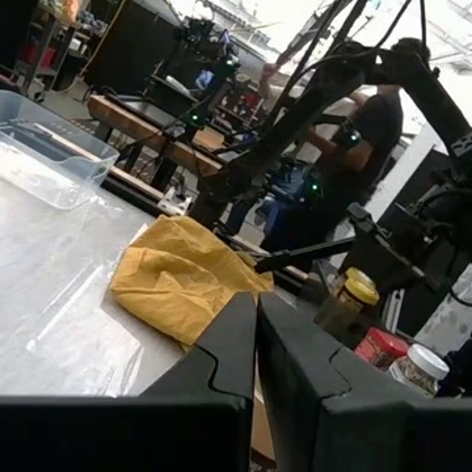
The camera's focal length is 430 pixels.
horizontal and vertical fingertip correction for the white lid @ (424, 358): 0.215 m right; 0.228 m down
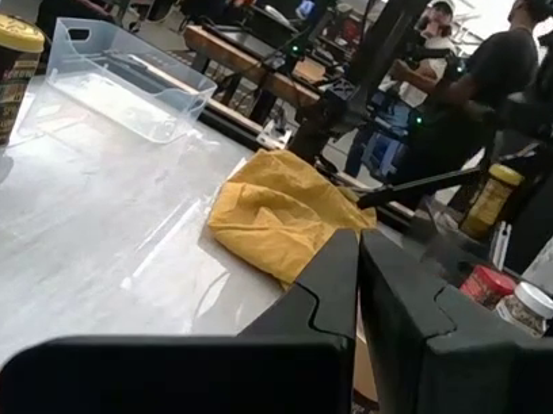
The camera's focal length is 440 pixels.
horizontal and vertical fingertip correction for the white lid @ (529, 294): 0.213 m right; 0.226 m down
